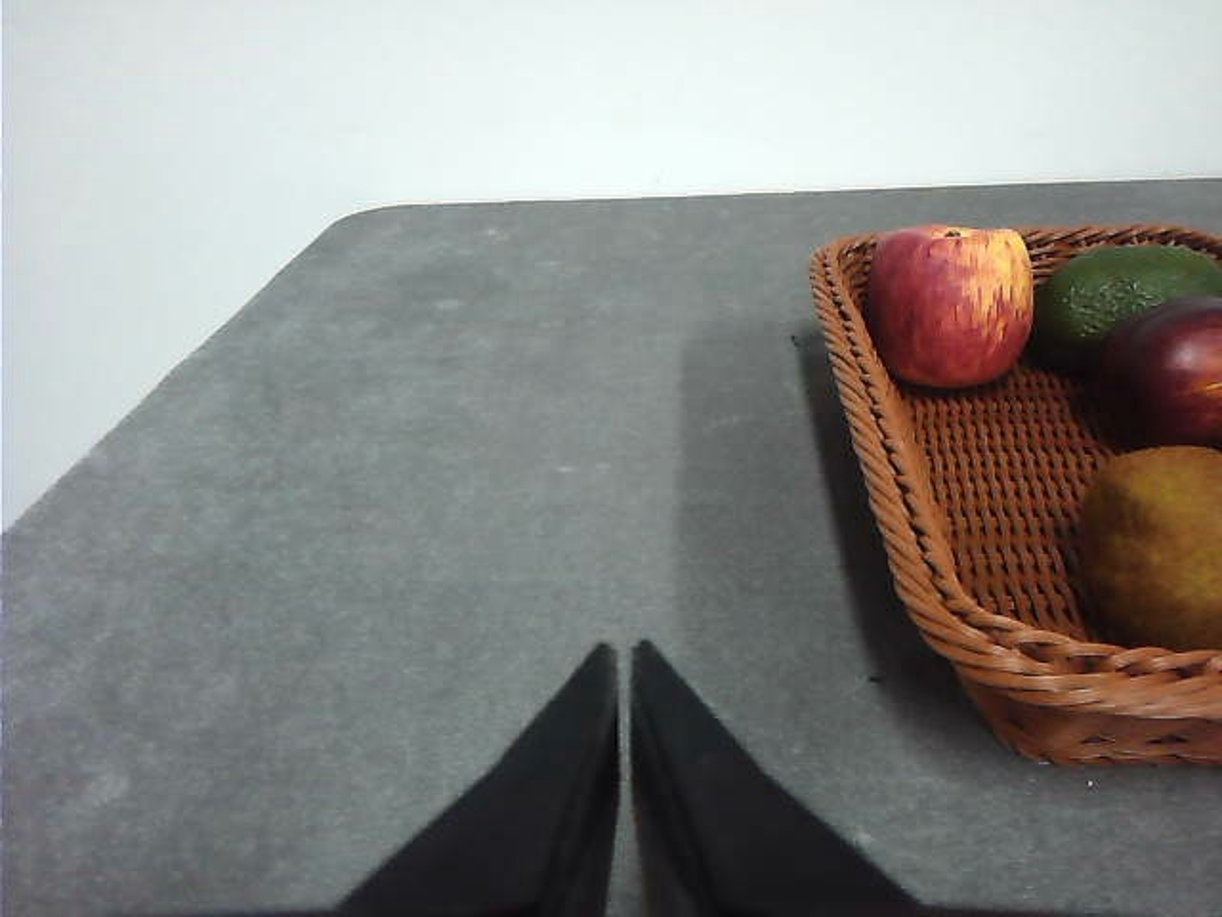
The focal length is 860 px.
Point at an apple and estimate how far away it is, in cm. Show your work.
Pixel: (951, 287)
Opposite edges: (948, 226), (948, 386)
Size in the image = 386 − 226 = 160 px
Actual size ≈ 6.8 cm
Depth = focal length × actual size ÷ size in the image = 860 × 6.8 ÷ 160 = 36.5 cm
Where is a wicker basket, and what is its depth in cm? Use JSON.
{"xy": [978, 472], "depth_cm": 34.1}
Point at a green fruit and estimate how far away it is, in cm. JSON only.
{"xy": [1104, 285], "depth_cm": 37.0}
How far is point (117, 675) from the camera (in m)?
0.286
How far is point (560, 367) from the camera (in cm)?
45.9
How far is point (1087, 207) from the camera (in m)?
0.636
